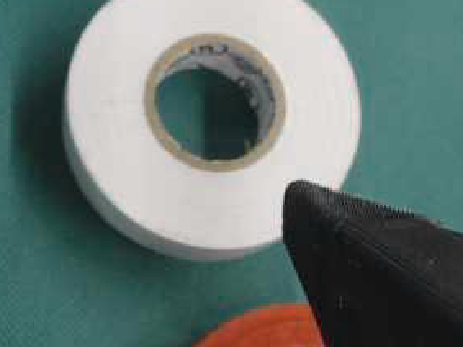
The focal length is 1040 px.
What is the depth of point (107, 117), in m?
0.261
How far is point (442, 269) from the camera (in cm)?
11.4
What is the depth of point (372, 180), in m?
0.284
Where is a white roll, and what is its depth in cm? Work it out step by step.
Location: (223, 18)
Opposite edges: (95, 208), (315, 12)
Span in pixels = sqrt((315 - 95)**2 + (208 - 12)**2) = 295 px
Real span ~ 7.8 cm
Distance = focal length * real span / span in pixels = 1040 * 7.8 / 295 = 27.5 cm
